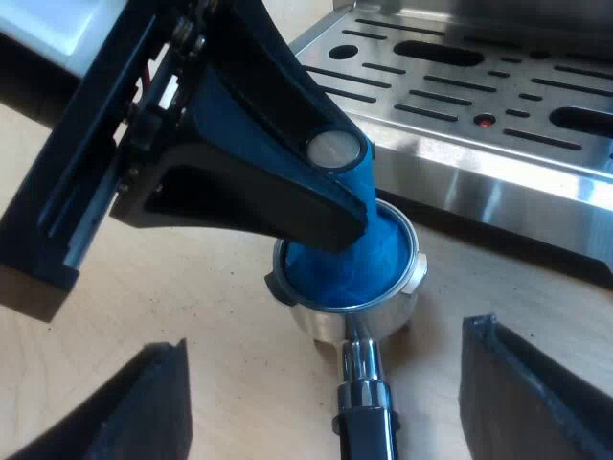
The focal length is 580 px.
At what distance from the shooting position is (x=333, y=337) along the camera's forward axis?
0.785ft

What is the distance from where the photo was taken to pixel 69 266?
13.7 cm

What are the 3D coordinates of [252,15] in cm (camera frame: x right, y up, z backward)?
(-2.1, 7.4, -19.4)

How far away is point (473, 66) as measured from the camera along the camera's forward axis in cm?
33.1

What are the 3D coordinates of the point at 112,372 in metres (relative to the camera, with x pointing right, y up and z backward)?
(-0.101, -0.066, -0.294)

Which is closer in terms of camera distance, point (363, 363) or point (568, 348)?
point (363, 363)

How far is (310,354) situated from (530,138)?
5.78 inches

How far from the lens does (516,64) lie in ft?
1.066

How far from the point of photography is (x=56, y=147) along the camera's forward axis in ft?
0.453

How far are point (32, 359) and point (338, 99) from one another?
216mm

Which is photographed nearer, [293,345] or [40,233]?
[40,233]

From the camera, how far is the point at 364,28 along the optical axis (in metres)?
0.385

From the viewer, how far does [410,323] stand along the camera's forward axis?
0.929ft

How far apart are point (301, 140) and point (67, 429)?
146 mm

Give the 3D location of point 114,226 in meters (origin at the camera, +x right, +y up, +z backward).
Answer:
(-0.128, 0.009, -0.376)

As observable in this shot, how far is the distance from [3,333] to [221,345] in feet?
0.425

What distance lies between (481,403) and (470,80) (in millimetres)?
249

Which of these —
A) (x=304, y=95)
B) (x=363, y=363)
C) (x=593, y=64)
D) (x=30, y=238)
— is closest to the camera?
(x=30, y=238)

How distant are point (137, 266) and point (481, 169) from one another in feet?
0.661

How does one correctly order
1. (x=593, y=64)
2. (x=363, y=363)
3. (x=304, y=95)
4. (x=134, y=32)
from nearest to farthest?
(x=134, y=32) < (x=304, y=95) < (x=363, y=363) < (x=593, y=64)

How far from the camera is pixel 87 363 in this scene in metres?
0.301

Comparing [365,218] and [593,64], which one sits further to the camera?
[593,64]

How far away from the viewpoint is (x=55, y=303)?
140 mm
